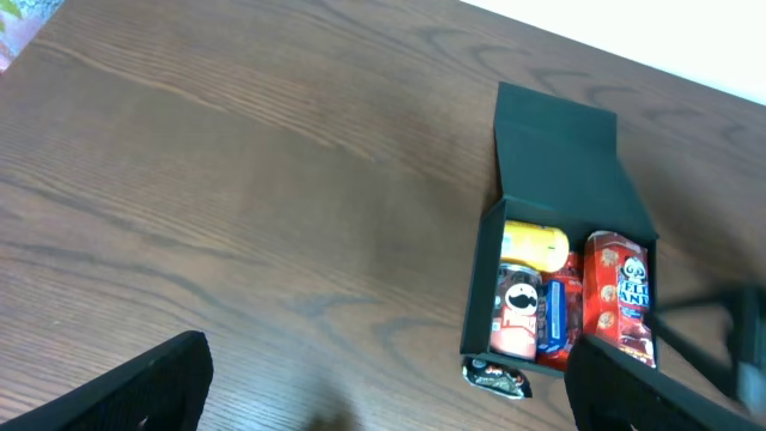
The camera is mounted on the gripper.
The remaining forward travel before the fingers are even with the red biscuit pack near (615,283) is 28.8 centimeters.
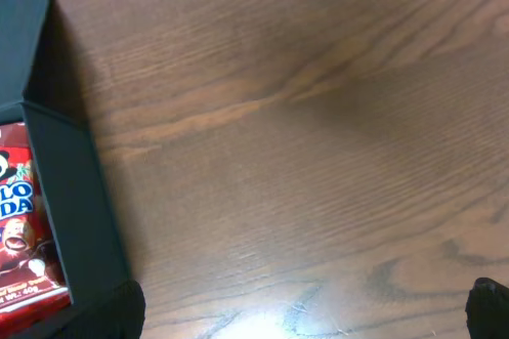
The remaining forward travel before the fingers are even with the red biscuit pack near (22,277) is 11.8 centimeters.
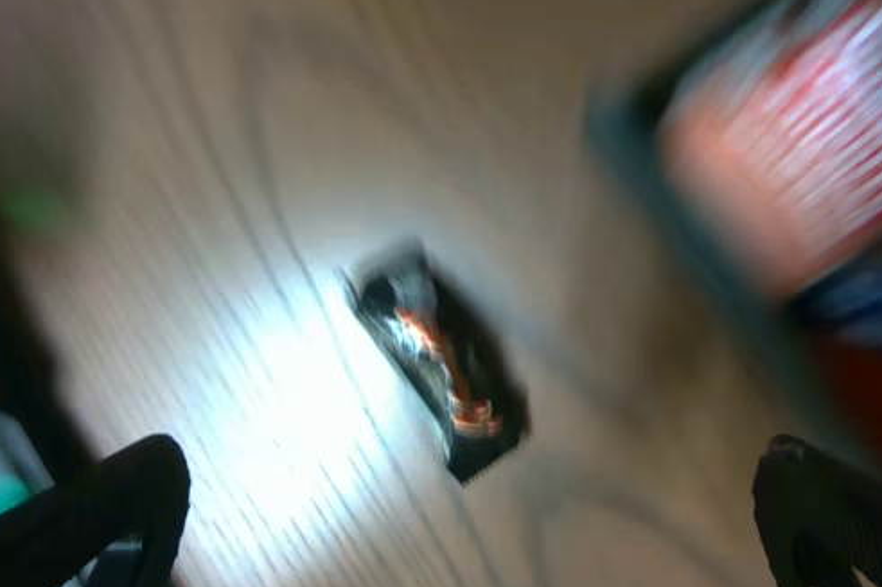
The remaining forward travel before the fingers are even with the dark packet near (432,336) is 10.1 centimeters.
